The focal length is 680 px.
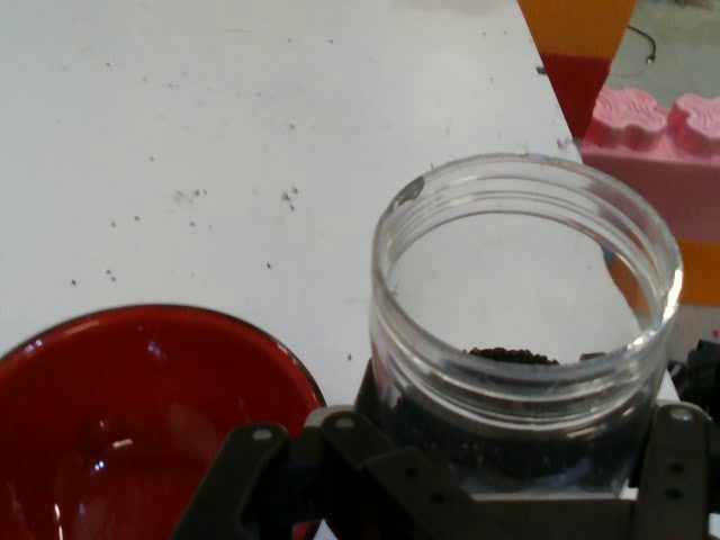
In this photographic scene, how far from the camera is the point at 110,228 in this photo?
0.45 metres

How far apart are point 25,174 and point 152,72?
0.538 feet

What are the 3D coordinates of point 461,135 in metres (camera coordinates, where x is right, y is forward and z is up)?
(0.084, 0.567, 0.112)

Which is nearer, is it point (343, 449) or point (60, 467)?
point (343, 449)

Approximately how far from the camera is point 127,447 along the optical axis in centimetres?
32.7

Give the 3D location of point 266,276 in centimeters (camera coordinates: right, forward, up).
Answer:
(-5.9, 42.8, -0.4)

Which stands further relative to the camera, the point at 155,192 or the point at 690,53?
the point at 690,53

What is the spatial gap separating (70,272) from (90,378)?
4.83 inches

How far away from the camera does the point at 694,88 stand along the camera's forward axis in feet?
6.50

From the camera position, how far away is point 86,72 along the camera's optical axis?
0.58 meters

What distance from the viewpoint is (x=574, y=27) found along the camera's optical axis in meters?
0.86

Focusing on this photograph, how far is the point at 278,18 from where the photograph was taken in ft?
2.26

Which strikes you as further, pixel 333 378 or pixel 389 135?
pixel 389 135

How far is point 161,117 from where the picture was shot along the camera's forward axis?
54.4 cm

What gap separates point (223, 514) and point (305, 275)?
324mm

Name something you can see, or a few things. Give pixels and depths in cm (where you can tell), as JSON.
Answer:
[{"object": "red bowl", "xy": [147, 417], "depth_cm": 32.8}, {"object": "jar", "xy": [528, 326]}]

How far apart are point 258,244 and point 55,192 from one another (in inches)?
5.69

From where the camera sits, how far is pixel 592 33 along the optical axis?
86.5 cm
